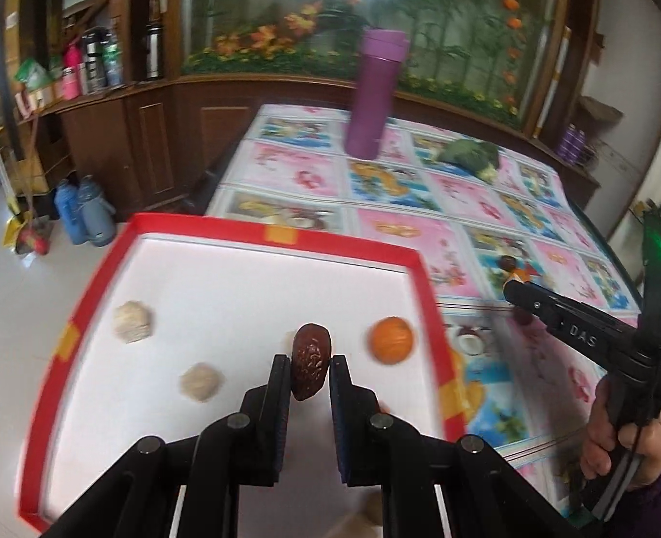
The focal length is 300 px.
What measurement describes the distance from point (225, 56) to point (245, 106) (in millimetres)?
276

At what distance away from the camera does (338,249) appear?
261 millimetres

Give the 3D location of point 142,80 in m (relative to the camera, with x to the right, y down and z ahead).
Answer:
(-0.888, -0.946, 1.027)

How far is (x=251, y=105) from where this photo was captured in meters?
1.16

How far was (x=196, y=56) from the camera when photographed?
1014 mm

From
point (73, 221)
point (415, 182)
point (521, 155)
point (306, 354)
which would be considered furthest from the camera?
point (73, 221)

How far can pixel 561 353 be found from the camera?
245 mm

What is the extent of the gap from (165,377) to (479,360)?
0.802ft

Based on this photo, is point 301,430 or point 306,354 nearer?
point 306,354

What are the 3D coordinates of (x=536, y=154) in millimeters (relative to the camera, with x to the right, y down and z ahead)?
(1121, -633, 1249)

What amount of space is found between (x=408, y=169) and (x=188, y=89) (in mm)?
1152

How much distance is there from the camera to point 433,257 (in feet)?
1.02

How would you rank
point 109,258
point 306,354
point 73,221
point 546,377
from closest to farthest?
point 306,354, point 109,258, point 546,377, point 73,221

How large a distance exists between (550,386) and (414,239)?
219 mm

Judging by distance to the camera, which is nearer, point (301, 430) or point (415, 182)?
point (301, 430)

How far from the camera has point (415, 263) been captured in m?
0.27

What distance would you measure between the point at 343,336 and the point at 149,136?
1.42 meters

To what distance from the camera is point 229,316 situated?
20.4cm

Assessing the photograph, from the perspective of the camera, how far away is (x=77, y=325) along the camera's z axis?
14.6 cm

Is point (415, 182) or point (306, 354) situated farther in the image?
point (415, 182)

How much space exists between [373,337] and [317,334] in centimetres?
8.4

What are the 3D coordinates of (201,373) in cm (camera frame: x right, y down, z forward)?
(-7.4, 6.0, 15.4)

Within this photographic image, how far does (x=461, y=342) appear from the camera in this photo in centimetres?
23.7
